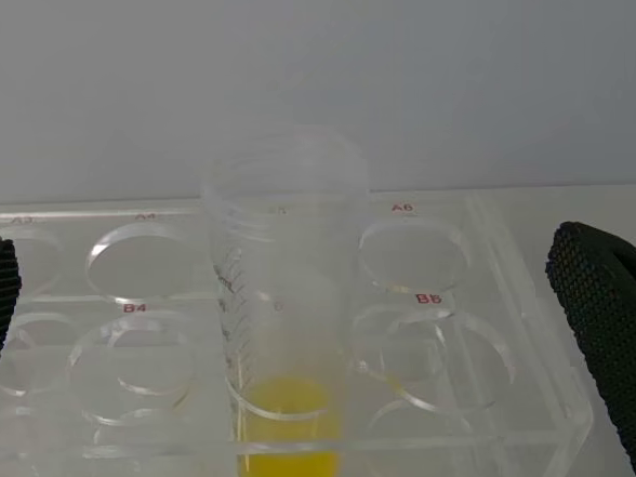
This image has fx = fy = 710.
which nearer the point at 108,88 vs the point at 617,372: the point at 617,372
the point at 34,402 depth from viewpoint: 22 cm
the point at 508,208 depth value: 33 cm
